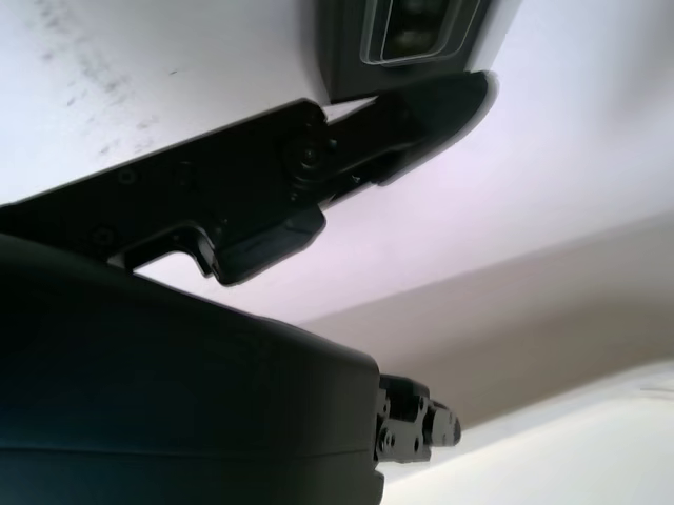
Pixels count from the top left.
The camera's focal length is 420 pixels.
Would you say point 75,129 or point 571,195 is farther from the camera?
point 571,195
What's the range from the camera to point 603,202?
57.8 cm
Report the point-to-point distance between point 75,129 and point 571,195.
53.4 cm
Next: depth of point 553,80 minus depth of point 229,100.
6.5 cm
What's the z-distance of point 569,93 from the camera?
33.4 cm
